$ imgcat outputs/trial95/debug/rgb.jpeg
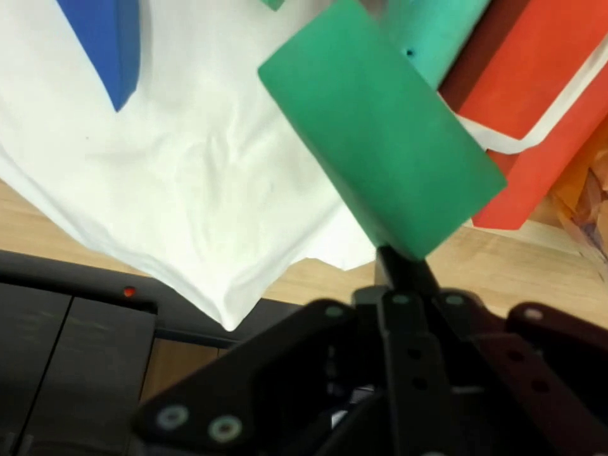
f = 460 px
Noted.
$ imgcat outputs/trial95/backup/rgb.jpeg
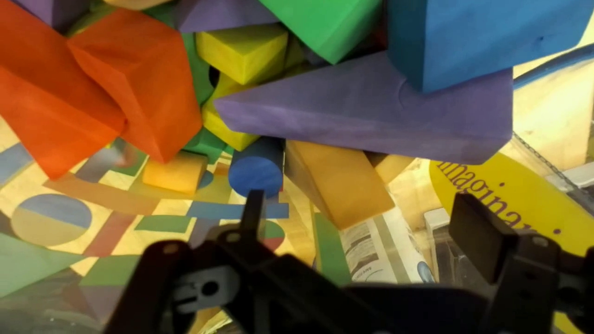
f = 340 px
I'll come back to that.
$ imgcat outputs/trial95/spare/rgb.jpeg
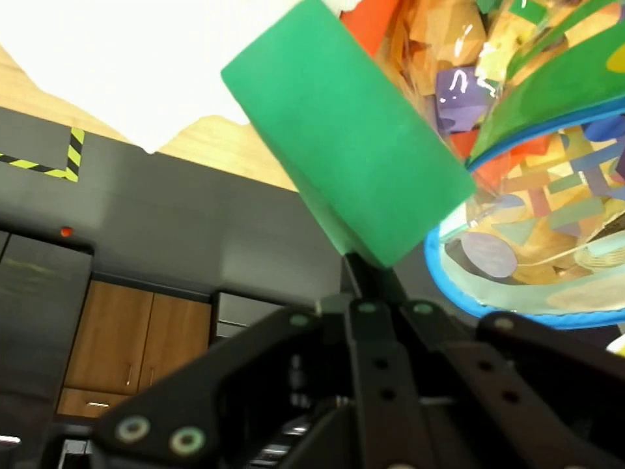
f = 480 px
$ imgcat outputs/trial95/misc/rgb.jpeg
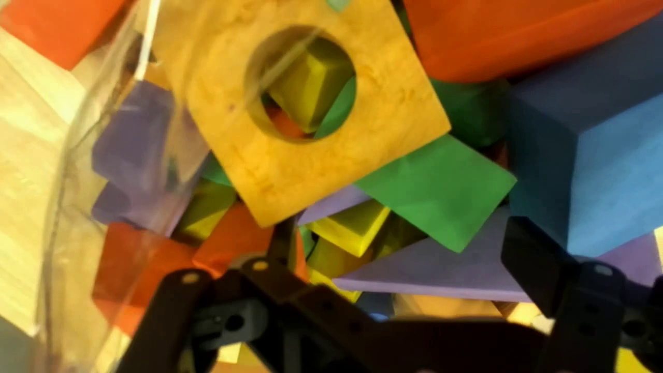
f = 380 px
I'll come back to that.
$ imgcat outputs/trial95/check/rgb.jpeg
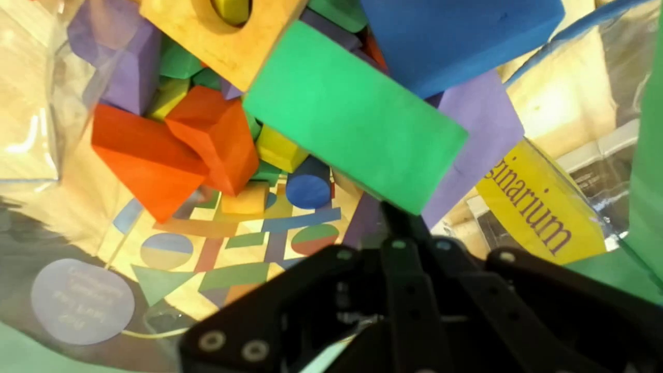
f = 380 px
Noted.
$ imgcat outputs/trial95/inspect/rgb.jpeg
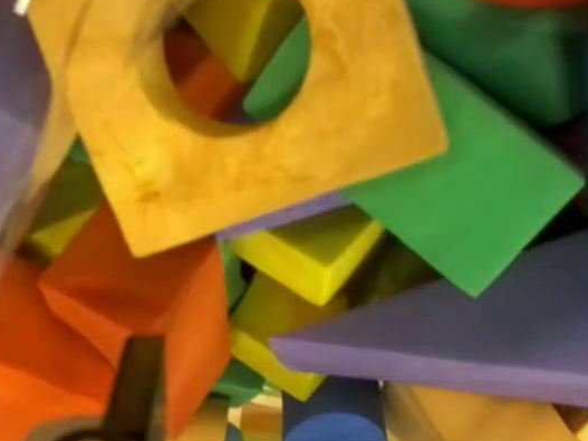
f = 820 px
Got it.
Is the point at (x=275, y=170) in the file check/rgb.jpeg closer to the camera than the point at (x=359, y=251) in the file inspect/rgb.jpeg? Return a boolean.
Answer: false
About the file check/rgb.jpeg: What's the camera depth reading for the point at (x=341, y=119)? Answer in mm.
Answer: 145
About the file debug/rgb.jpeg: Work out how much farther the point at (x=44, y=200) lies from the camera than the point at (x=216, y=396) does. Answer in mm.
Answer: 241
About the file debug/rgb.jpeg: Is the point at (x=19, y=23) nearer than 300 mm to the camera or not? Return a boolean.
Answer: true
